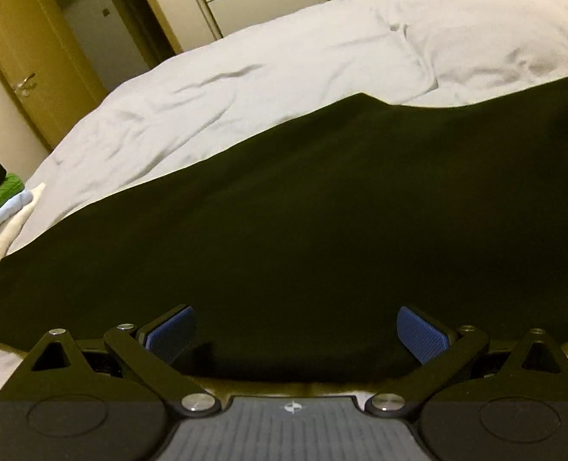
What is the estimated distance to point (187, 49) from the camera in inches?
73.50

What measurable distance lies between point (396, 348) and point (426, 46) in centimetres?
43.4

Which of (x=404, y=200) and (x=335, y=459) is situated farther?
(x=404, y=200)

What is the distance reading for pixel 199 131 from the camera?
0.47m

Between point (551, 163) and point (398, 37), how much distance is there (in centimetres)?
41.5

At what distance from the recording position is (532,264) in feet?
0.40

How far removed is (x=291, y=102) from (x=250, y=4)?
70.31 inches

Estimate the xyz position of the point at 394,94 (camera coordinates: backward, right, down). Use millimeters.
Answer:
(-345, 130, -163)

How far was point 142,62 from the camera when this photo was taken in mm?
2789

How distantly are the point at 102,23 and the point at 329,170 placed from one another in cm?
356.5

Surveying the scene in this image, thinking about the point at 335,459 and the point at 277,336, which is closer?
the point at 335,459

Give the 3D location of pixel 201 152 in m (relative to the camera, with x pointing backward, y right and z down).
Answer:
(-0.410, -0.110, -0.103)

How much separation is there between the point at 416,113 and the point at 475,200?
0.12 metres

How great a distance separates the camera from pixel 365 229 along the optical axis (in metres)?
0.17

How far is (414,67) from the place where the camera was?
14.67 inches

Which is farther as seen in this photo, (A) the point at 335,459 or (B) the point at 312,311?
(B) the point at 312,311

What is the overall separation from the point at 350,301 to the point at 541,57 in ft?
1.28

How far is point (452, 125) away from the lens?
0.21 meters

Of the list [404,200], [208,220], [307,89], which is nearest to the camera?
[404,200]

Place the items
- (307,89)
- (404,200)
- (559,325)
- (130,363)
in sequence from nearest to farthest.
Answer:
(130,363) → (559,325) → (404,200) → (307,89)

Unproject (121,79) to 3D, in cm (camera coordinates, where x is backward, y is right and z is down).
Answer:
(-289.8, -176.2, -163.8)

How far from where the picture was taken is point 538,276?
0.12 metres

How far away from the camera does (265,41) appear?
722 mm
